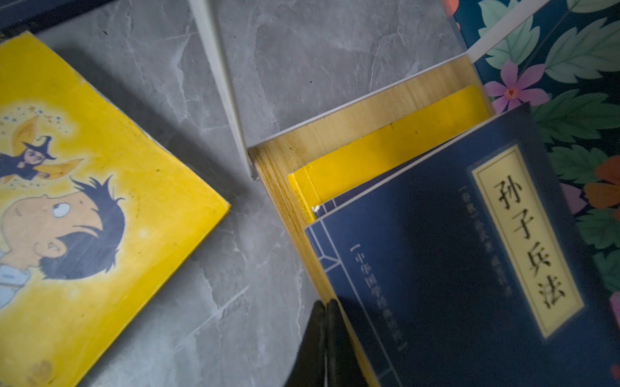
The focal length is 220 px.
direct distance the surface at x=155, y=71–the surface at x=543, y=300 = 265 millimetres
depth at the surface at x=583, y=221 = 233 millimetres
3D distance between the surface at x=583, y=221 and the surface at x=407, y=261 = 273 millimetres
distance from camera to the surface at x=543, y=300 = 114 millimetres
